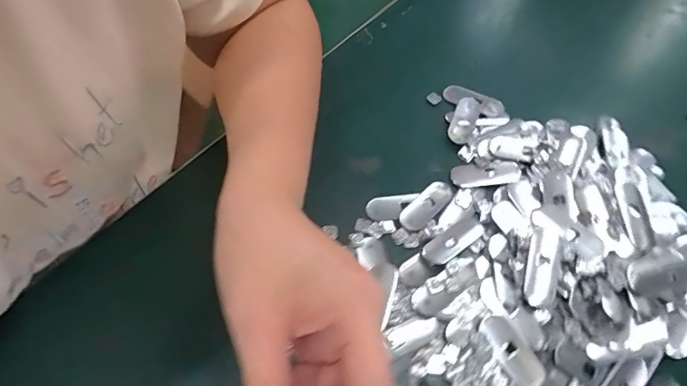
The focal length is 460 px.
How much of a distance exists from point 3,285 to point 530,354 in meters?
0.30

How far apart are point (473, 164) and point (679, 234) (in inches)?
5.55

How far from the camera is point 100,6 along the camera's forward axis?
0.23 meters

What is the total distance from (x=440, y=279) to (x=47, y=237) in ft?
0.79

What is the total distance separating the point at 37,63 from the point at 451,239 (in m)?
0.26

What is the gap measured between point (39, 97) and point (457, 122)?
0.28m

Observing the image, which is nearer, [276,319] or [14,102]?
[276,319]

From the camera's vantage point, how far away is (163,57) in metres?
0.28

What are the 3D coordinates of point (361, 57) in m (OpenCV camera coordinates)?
(0.016, -0.122, 0.409)

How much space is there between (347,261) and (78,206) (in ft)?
0.57

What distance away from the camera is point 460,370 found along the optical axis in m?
0.27

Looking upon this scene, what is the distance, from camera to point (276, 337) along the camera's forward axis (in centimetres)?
18.5

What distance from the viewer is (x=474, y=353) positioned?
27.8 cm

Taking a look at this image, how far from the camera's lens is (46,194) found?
246mm

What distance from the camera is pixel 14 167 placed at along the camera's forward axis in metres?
0.23

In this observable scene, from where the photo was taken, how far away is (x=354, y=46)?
41.3 centimetres

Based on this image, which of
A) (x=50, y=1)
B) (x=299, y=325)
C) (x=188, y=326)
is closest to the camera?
(x=299, y=325)

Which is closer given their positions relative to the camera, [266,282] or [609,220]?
[266,282]

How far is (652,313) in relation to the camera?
0.28 meters

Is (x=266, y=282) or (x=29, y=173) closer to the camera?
(x=266, y=282)

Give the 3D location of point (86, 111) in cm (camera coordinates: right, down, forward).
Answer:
(-13.8, -4.4, 24.4)

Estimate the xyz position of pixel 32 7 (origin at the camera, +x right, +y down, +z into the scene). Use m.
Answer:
(-0.139, -0.083, 0.204)

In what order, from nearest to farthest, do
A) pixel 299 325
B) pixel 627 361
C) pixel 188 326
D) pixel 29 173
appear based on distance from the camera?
pixel 299 325
pixel 29 173
pixel 627 361
pixel 188 326
